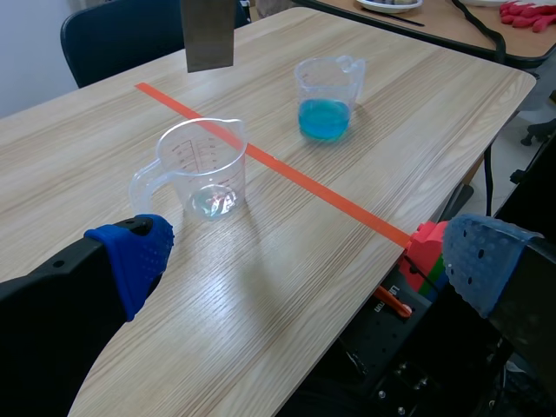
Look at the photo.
| the spot at [383, 155] distance from viewpoint | 47.6 centimeters. |
| range the spot at [383, 155] to the spot at [178, 148] | 27.5 centimeters. |
| the spot at [418, 208] distance from lens | 40.9 centimeters. |
| the spot at [146, 142] depth beyond the spot at [223, 280] | 15.2 centimeters. |
| the spot at [41, 124] distance to camera | 52.5 centimeters. |
| true distance the spot at [41, 124] to the spot at [246, 21] | 53.7 centimeters. |
| depth to the spot at [246, 21] | 83.0 centimeters. |
